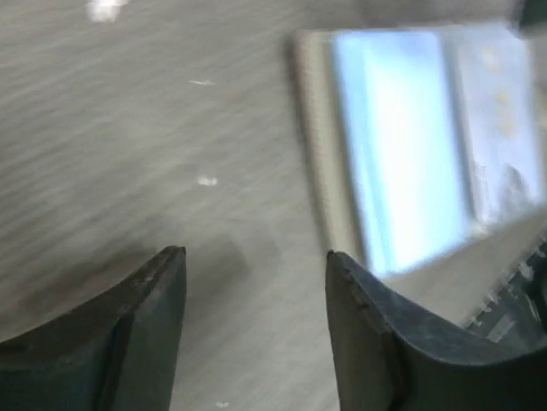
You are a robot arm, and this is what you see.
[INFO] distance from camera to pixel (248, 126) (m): 0.173
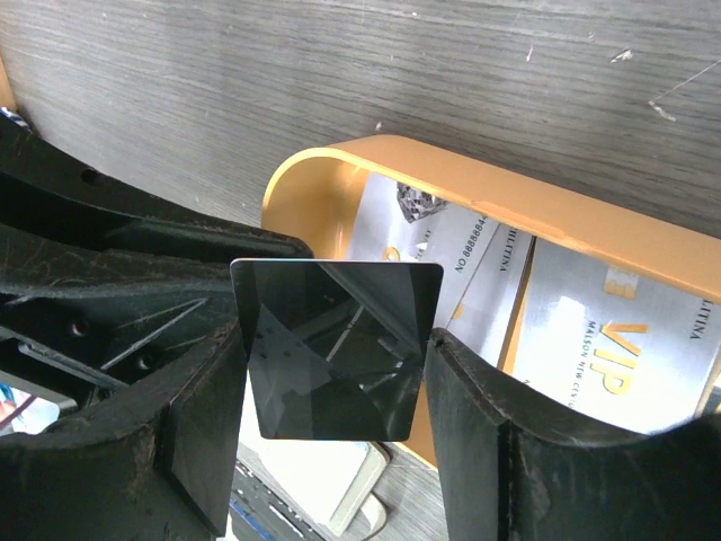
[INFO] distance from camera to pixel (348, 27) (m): 0.184
